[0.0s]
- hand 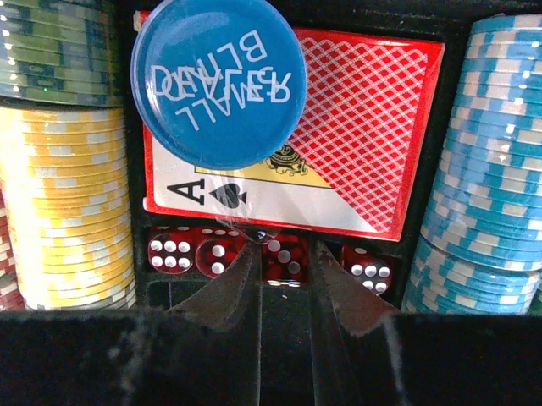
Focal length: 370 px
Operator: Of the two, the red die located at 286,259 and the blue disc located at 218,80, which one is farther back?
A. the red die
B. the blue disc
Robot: A.
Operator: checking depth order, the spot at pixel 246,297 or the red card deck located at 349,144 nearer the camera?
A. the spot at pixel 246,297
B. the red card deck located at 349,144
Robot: A.
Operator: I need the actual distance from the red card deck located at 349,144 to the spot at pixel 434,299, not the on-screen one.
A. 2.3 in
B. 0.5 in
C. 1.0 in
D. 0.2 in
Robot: A.
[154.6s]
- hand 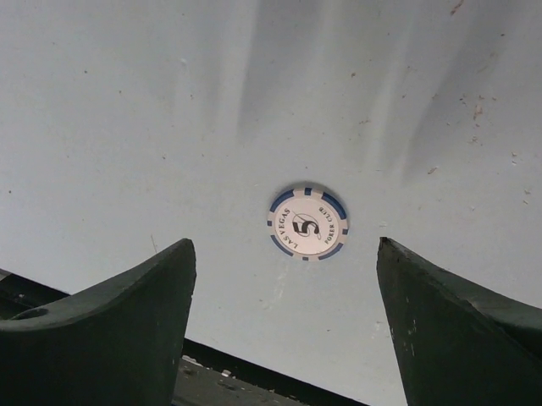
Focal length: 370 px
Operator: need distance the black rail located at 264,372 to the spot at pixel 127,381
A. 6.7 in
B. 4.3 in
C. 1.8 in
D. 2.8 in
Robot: A.
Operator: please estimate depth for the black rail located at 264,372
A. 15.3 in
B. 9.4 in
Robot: B.
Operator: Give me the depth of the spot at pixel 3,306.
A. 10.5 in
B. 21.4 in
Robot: A.
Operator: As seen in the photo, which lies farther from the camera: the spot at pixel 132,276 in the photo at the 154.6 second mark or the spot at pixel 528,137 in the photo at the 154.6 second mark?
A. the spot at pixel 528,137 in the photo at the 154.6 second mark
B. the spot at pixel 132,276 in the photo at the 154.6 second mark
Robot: A.
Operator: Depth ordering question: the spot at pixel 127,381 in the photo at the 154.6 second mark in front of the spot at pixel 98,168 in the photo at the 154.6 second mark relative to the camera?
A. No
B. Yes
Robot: B.
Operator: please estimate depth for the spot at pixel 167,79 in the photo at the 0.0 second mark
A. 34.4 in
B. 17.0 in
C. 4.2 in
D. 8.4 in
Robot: C.
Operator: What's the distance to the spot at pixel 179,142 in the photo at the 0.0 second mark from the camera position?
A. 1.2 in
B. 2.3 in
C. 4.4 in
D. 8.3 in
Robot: C.
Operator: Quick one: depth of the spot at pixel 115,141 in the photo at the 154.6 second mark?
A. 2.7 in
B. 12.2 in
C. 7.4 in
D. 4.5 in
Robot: C.
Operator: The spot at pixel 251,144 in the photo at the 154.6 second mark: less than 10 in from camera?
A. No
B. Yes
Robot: B.
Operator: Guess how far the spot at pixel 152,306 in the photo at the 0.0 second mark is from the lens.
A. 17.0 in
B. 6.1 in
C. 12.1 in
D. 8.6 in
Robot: B.
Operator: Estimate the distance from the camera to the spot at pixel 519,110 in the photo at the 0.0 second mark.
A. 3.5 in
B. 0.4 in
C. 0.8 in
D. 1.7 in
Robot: A.
